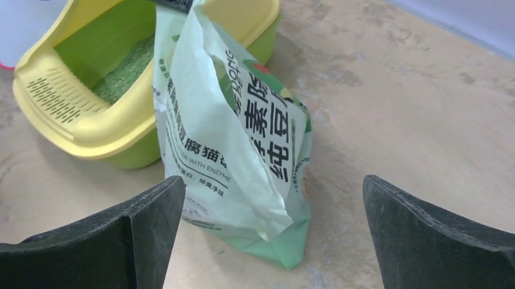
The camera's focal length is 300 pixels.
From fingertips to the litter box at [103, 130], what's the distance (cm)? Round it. 26 centimetres
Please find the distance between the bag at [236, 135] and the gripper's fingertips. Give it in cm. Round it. 5 centimetres
